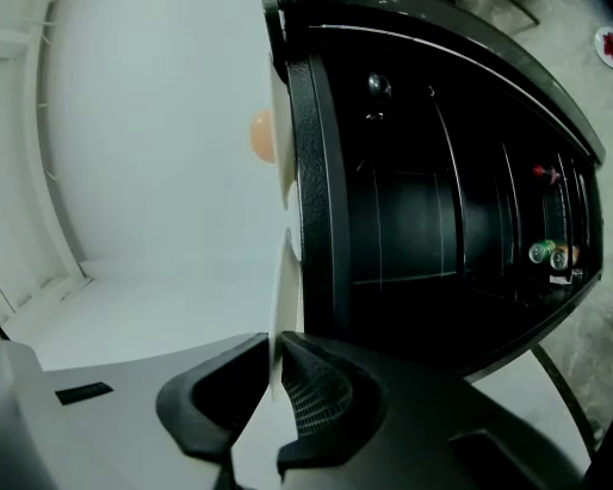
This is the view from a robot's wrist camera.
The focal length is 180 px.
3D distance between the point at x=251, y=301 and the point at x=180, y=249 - 0.509 m
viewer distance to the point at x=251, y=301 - 0.792 m
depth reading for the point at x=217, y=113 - 0.603 m
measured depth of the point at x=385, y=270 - 0.444 m
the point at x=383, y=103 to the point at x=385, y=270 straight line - 0.369 m
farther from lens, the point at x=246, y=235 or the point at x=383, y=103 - the point at x=246, y=235
